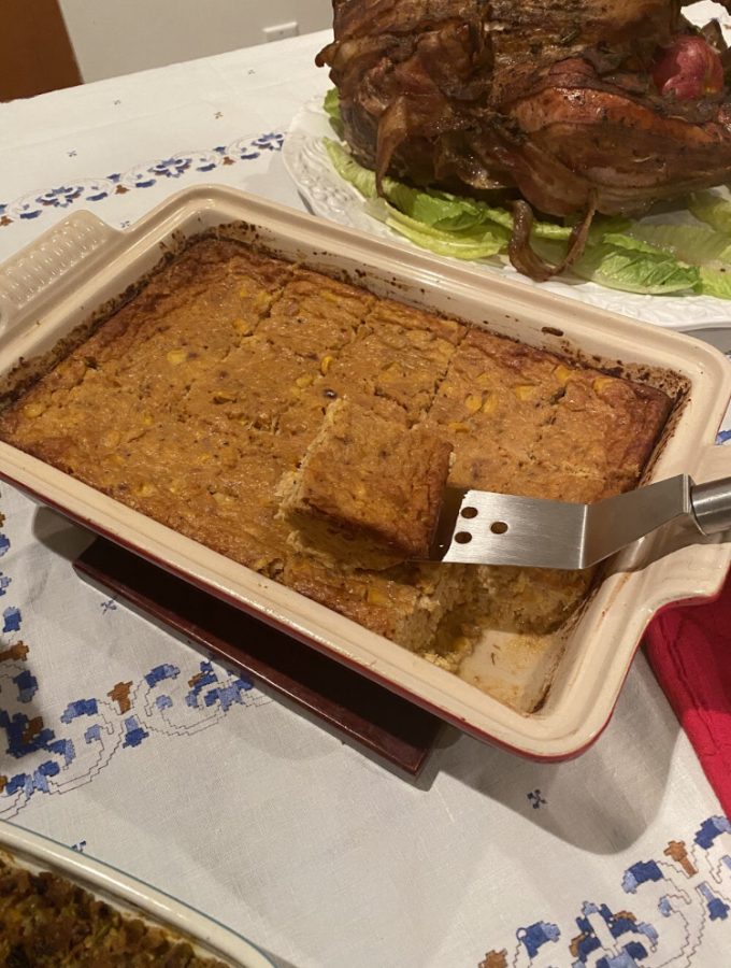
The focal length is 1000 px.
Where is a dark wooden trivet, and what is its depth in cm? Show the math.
Location: (271, 657)
Opposite edges: (87, 551), (429, 751)
Size in the image = sqrt((429 - 87)^2 + (751 - 551)^2) = 396 px
Actual size: about 19.3 cm
Distance = focal length * actual size / size in the image = 1000 * 19.3 / 396 = 48.7 cm
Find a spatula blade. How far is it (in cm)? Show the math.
Location: (552, 526)
Opposite edges: (433, 541), (689, 511)
Size in the image = sqrt((689 - 433)^2 + (541 - 511)^2) = 258 px
Actual size: about 11.3 cm
Distance = focal length * actual size / size in the image = 1000 * 11.3 / 258 = 43.8 cm
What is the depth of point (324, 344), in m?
0.547
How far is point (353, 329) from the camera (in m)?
0.552
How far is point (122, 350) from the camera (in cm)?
54.2
